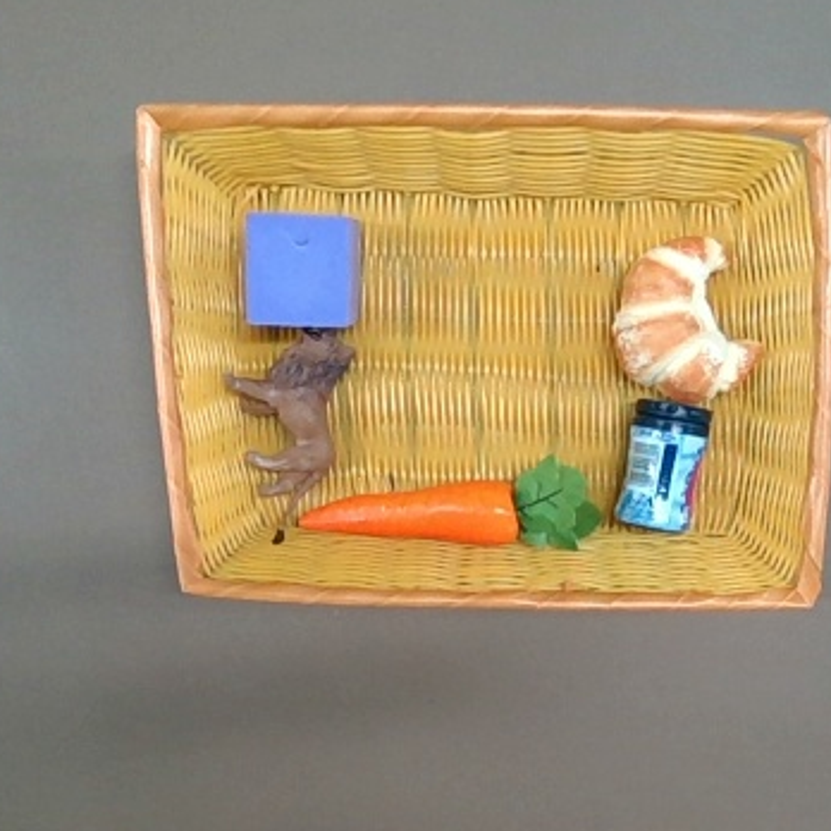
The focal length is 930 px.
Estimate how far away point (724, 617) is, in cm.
62.3
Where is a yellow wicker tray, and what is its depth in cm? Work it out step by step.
Location: (507, 216)
Endpoints: (487, 108), (487, 605)
Apparent span = 605 - 108 = 497 px
Physical span ≈ 28.2 cm
Depth = focal length * physical span / apparent span = 930 * 28.2 / 497 = 52.8 cm
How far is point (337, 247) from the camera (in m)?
0.527
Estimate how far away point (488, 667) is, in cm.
63.0
